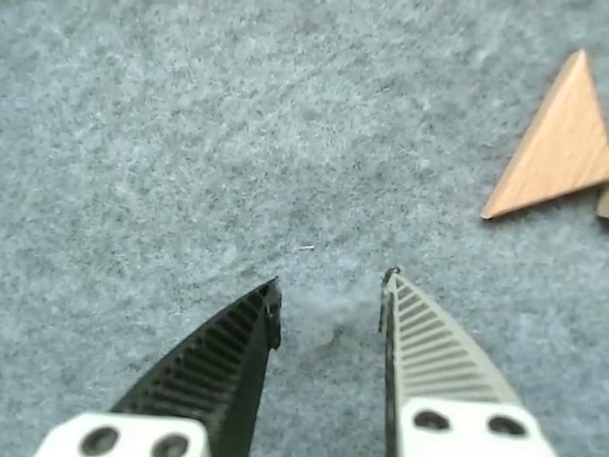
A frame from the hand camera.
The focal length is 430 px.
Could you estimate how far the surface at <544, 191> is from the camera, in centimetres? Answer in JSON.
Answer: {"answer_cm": 11.3}
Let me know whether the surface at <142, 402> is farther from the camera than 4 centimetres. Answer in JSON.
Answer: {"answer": true}
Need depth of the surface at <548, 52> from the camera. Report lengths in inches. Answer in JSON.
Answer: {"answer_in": 4.6}
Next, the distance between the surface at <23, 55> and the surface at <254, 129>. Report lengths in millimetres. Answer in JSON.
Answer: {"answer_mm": 82}
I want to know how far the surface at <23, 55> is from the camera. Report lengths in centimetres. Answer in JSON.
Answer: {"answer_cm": 14.1}
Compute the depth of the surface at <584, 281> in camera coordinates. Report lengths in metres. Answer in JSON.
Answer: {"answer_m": 0.122}
